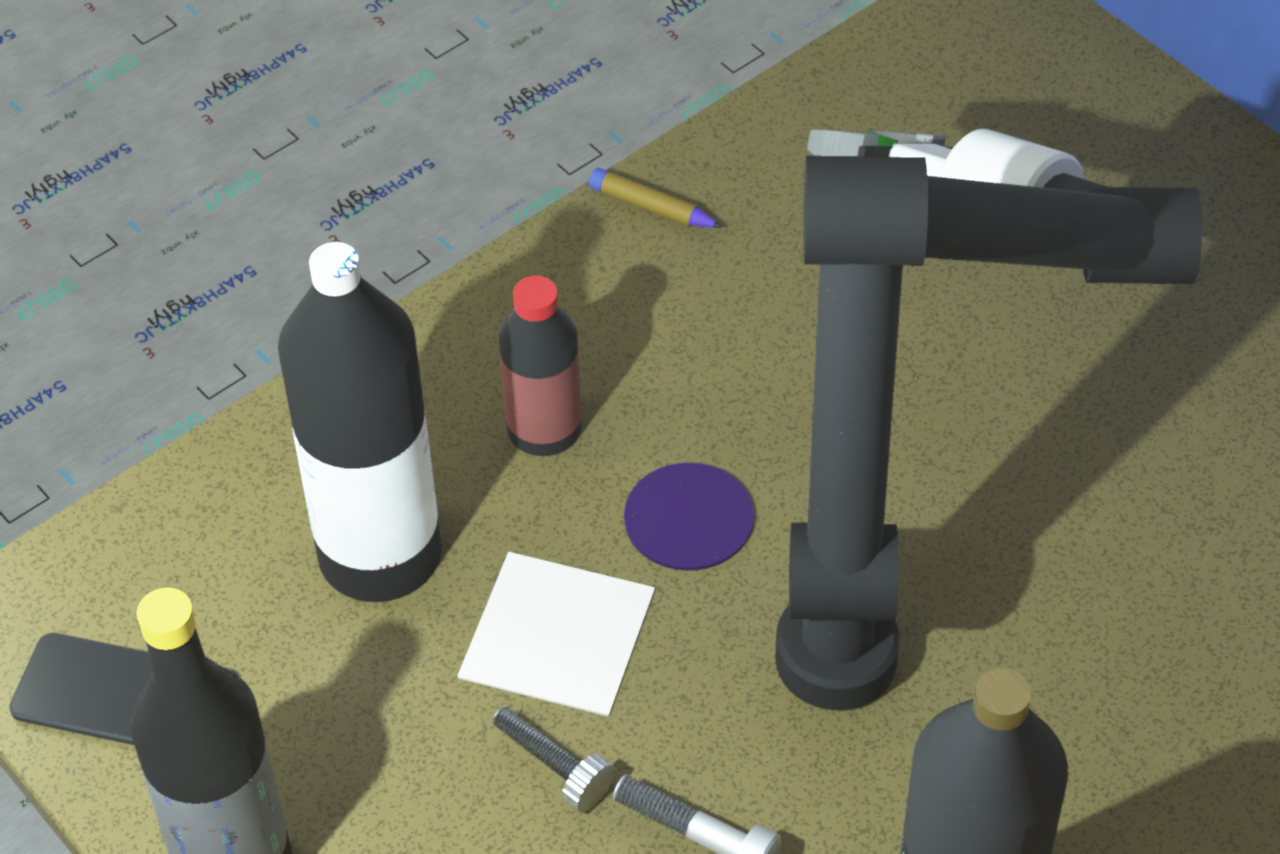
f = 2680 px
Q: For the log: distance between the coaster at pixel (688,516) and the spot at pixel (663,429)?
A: 0.08 meters
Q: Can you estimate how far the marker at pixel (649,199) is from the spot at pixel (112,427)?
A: 0.88 meters
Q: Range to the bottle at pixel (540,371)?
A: 1.88 meters
